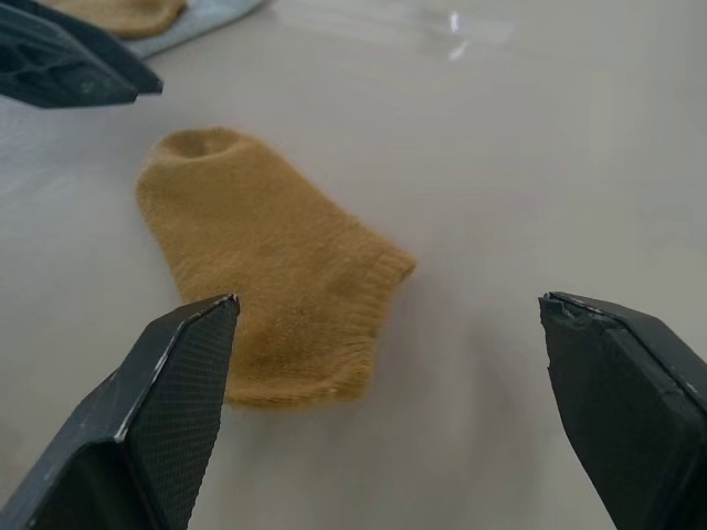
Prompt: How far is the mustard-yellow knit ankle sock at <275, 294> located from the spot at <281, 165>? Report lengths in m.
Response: Roughly 0.069 metres.

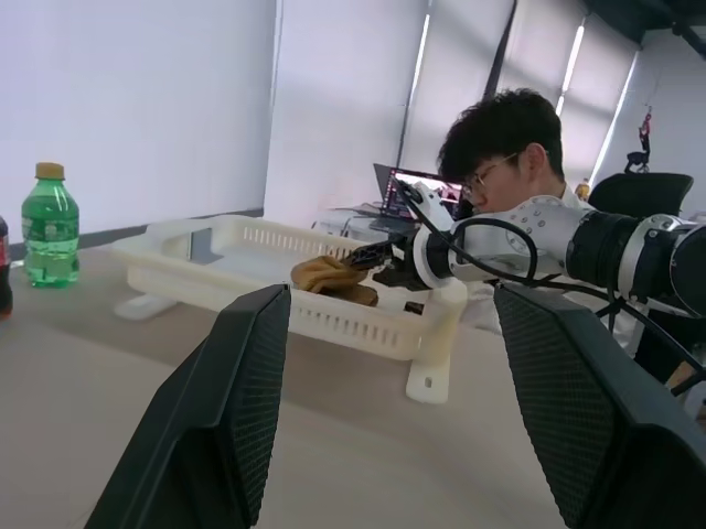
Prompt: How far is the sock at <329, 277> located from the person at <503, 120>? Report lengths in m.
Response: Roughly 0.581 metres.

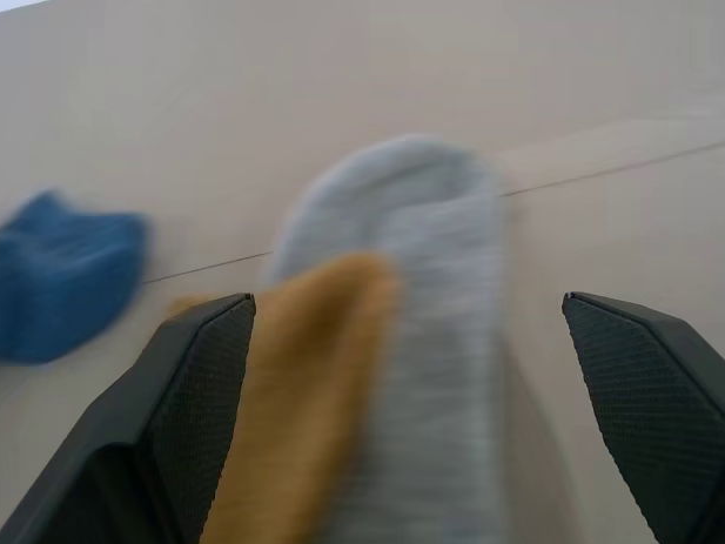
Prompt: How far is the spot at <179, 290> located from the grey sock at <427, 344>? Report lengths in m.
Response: Roughly 0.105 metres.

